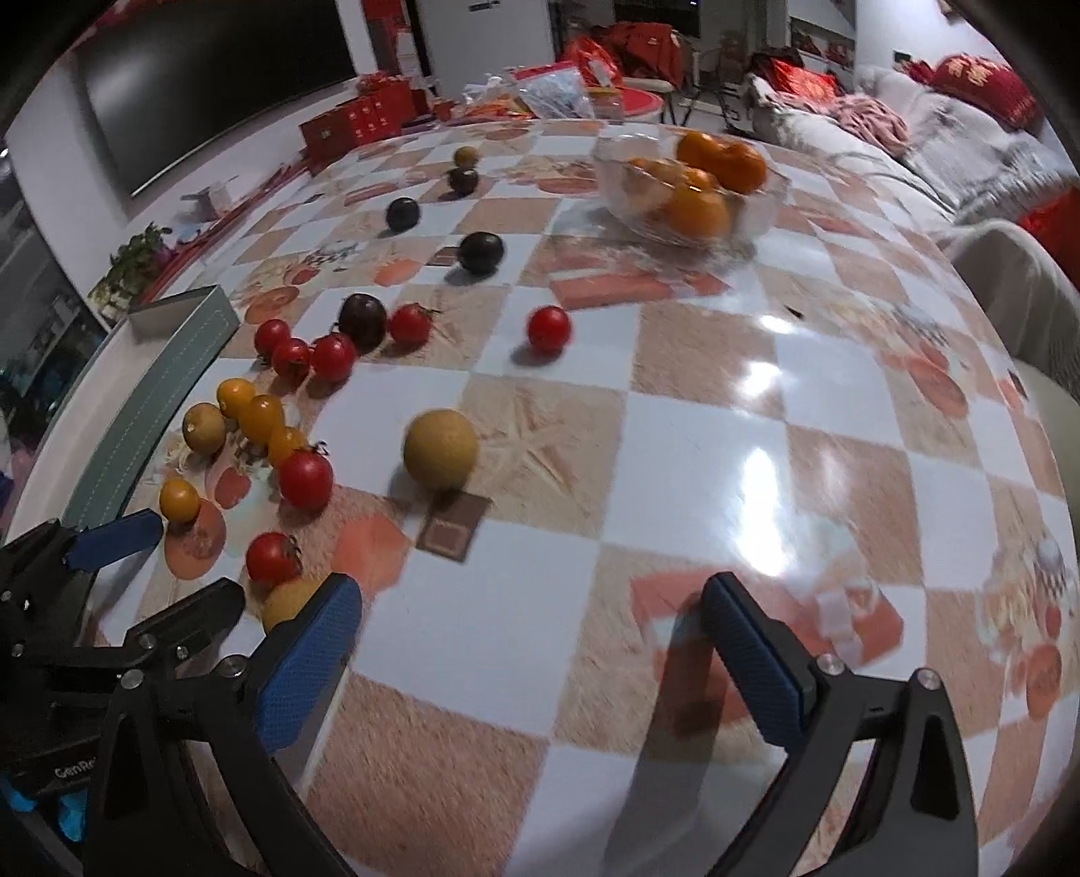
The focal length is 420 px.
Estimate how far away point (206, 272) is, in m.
0.313
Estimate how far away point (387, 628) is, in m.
0.117
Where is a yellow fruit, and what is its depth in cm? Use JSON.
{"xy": [440, 452], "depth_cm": 12.6}
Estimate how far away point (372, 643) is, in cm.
11.5
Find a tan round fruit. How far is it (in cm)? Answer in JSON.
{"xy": [204, 421], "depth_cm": 15.2}
